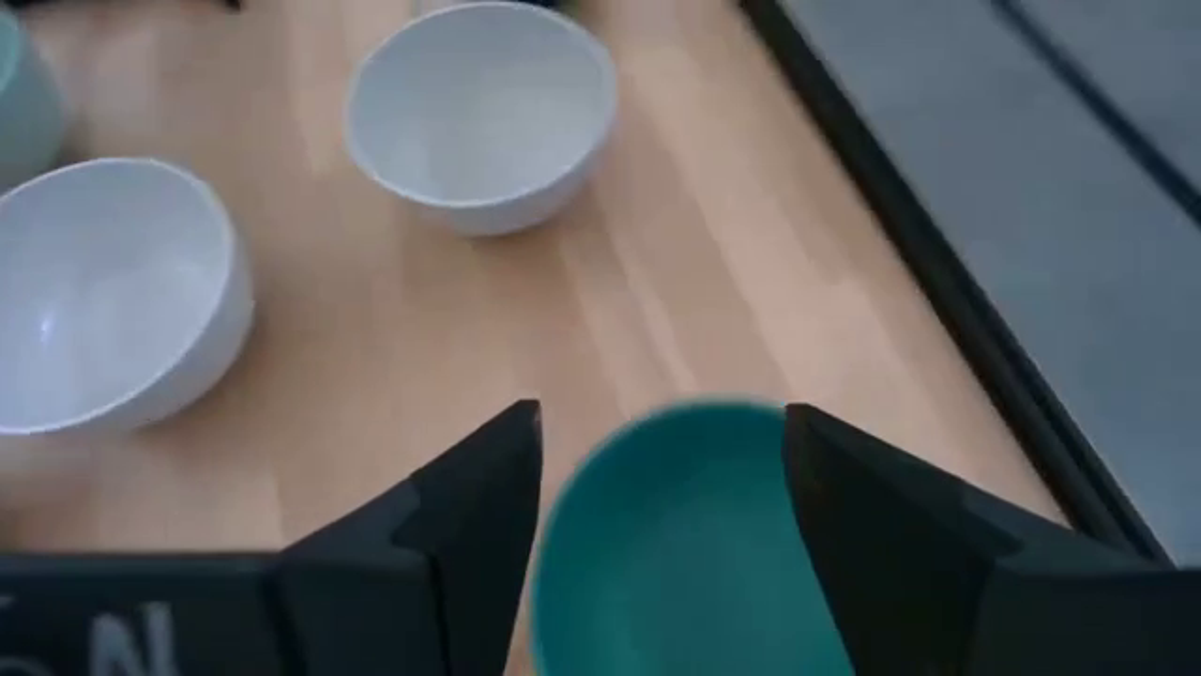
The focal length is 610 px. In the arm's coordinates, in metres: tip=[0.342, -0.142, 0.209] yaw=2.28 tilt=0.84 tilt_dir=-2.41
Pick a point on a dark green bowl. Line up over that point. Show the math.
Dark green bowl: at (668, 545)
Spot straight below the gripper: (632, 568)
Error right in the image ≈ 0.017 m
Error up in the image ≈ 0.011 m
Image right, in the arm's axes = (cos(yaw), sin(yaw)) = (cos(2.28), sin(2.28)) = (-0.651, 0.759)
Image up, in the arm's axes = (-sin(yaw), cos(yaw)) = (-0.759, -0.651)
Move = error right · image right + error up · image up = 0.017 · (-0.651, 0.759) + 0.011 · (-0.759, -0.651) = (-0.019, 0.006) m
Target = tip + move = (0.342, -0.142) + (-0.019, 0.006) = (0.323, -0.136) m
Distance to move = √((-0.019)² + 0.006²) = 0.01992 m
Lined up already (within 0.02 m)? 0.01992 < 0.02, so yes
